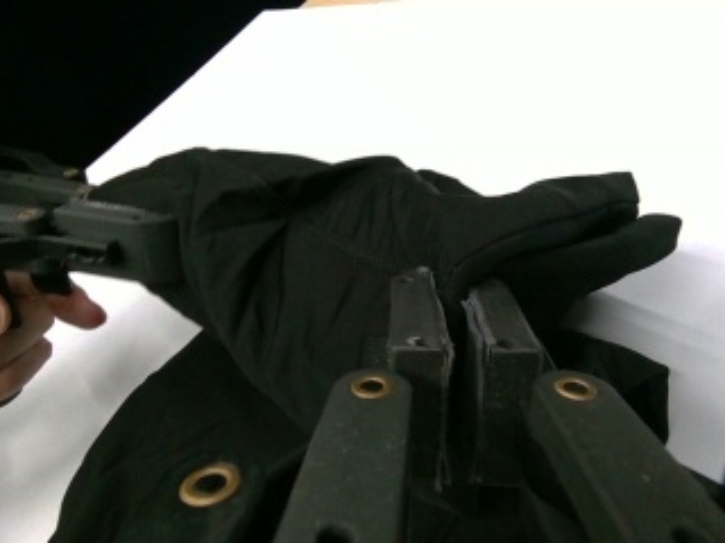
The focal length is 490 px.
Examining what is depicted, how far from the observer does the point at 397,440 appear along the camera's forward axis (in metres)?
0.058

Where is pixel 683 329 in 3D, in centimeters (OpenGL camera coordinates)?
(10.7, -1.9, -15.6)

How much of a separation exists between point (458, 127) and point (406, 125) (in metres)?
0.039

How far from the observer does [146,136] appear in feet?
1.735

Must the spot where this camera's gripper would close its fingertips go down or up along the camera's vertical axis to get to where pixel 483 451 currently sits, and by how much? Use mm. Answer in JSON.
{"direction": "down", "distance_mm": 22}

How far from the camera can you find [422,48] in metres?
0.364

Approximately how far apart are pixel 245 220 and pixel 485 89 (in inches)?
7.75

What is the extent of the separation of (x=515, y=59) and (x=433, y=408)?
0.282 m

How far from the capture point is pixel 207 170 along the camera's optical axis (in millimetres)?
167

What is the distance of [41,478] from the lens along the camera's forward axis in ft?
0.861

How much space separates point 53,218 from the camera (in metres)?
0.169

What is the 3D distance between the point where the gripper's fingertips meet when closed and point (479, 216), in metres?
0.023

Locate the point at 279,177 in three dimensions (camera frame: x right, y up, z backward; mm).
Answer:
(-26, 30, -159)

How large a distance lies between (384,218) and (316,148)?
220 millimetres

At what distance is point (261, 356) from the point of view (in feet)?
0.460

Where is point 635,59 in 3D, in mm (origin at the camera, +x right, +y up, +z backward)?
(143, 111, -247)

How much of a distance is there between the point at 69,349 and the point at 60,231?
19.6 centimetres

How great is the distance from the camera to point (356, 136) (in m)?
0.330

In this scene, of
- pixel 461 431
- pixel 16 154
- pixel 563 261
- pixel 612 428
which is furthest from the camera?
pixel 16 154

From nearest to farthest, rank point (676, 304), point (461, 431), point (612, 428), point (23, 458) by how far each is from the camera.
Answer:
point (612, 428), point (461, 431), point (676, 304), point (23, 458)

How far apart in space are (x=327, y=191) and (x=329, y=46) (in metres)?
0.342

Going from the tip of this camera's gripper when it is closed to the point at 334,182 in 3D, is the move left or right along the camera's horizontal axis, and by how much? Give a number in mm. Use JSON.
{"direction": "left", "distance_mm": 25}

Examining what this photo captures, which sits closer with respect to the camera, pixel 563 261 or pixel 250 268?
pixel 563 261

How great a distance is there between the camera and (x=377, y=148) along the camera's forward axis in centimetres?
31.0

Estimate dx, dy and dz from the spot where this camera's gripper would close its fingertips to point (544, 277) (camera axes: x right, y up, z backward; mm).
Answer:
(28, 5, -4)

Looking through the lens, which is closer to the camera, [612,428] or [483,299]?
[612,428]

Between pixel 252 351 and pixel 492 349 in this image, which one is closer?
pixel 492 349
